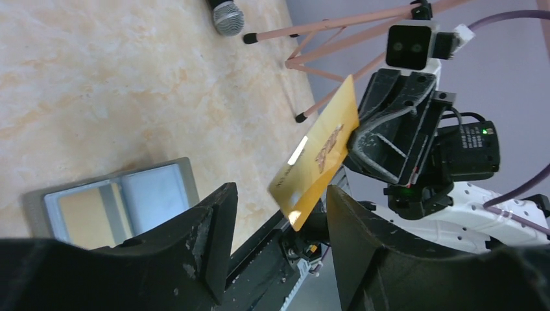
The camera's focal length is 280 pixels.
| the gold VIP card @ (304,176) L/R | right |
